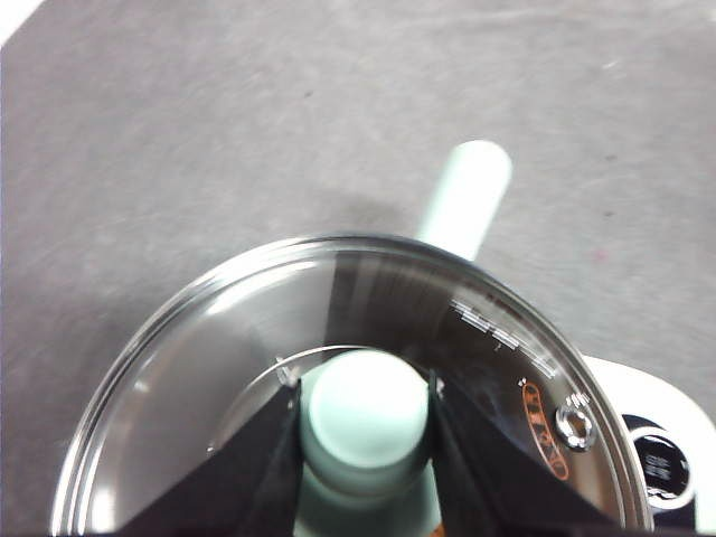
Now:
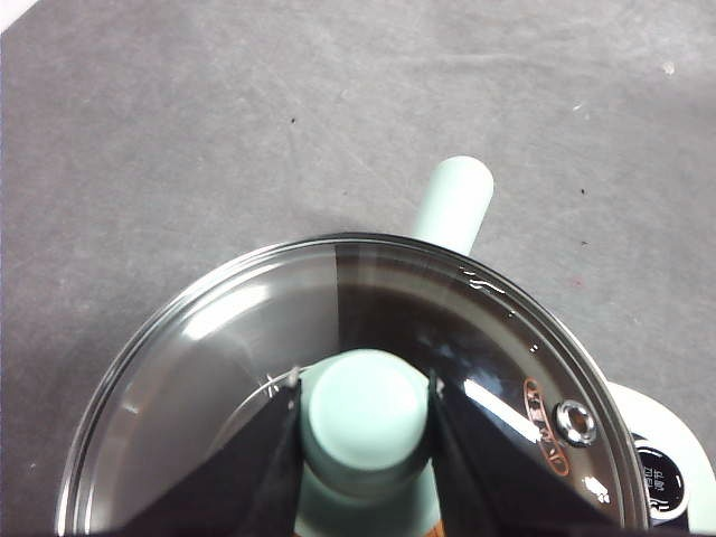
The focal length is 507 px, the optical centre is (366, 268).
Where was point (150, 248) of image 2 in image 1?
[169, 232]
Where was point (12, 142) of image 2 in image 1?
[39, 130]
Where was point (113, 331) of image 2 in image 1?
[136, 314]
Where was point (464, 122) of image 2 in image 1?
[486, 87]
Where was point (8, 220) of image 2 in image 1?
[37, 208]
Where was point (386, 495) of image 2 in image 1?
moved
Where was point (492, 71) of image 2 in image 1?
[518, 28]
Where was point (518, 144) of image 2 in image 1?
[543, 109]
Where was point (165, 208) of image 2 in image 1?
[182, 191]
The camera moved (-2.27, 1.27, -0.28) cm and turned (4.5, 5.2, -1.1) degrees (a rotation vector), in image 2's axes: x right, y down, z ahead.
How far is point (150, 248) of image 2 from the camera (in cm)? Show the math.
In image 1: (169, 232)
Lens distortion: small
Corrected for the turn = (169, 232) rotated by (-4.5, -5.2, 1.1) degrees = (115, 267)
Parallax in x = 115 - 150 = -35 px
Pixels from centre = 115 - 366 = -251 px
Depth = (focal length · move right - pixels from centre · move ahead) / parallax = (507 · (-2.27) - (-251) · (-0.28)) / (-35) = (-1150.89 - 70.28) / (-35) = -1221.17 / (-35) = 34.9 cm
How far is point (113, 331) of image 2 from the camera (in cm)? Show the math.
In image 1: (136, 314)
Lens distortion: small
Corrected for the turn = (136, 314) rotated by (-4.5, -5.2, 1.1) degrees = (74, 353)
Parallax in x = 74 - 113 = -39 px
Pixels from centre = 74 - 366 = -292 px
Depth = (focal length · move right - pixels from centre · move ahead) / parallax = (507 · (-2.27) - (-292) · (-0.28)) / (-39) = (-1150.89 - 81.76) / (-39) = -1232.65 / (-39) = 31.6 cm
